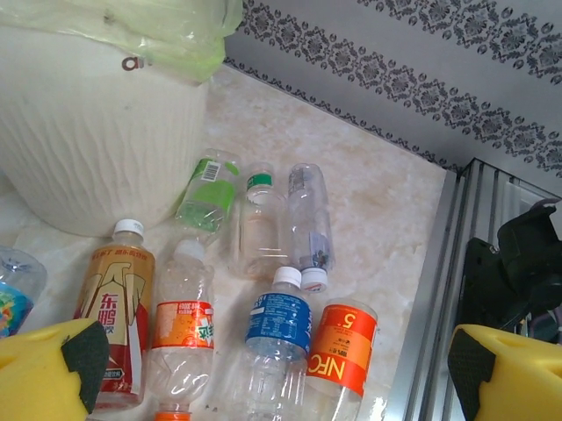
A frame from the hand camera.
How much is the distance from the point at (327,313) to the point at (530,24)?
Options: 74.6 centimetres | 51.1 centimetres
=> 51.1 centimetres
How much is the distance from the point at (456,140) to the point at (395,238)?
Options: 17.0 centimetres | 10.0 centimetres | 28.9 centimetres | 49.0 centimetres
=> 28.9 centimetres
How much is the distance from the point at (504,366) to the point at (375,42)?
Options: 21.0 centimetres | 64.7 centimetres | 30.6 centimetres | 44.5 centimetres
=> 64.7 centimetres
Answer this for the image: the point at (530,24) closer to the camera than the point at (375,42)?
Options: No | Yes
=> Yes
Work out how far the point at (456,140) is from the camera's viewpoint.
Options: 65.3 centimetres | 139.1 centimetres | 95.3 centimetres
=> 65.3 centimetres
